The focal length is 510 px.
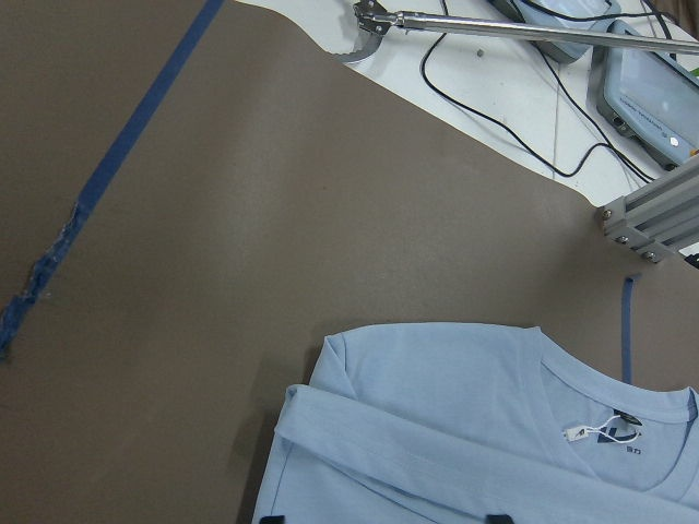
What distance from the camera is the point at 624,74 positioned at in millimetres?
742

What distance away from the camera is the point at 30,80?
0.933 ft

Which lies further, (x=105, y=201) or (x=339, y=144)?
(x=339, y=144)

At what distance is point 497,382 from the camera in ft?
1.122

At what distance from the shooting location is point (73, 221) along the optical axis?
266mm

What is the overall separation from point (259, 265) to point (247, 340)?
0.150ft

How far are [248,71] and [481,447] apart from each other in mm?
293

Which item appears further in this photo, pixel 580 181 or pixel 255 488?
pixel 580 181

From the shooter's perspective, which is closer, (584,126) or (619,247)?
(619,247)

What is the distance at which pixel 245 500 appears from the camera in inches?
9.88

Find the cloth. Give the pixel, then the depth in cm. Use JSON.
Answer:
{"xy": [459, 415], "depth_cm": 32.1}

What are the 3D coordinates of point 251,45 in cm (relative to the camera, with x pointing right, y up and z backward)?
(-7.0, 15.7, -36.2)

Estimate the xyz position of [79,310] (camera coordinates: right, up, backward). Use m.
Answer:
(-0.134, -0.023, -0.251)

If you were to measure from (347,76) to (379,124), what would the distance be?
0.150 feet

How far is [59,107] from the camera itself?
0.286 m

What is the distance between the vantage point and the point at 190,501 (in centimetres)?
24.1

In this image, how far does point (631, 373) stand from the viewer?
1.316ft

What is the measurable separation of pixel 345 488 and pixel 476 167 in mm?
266
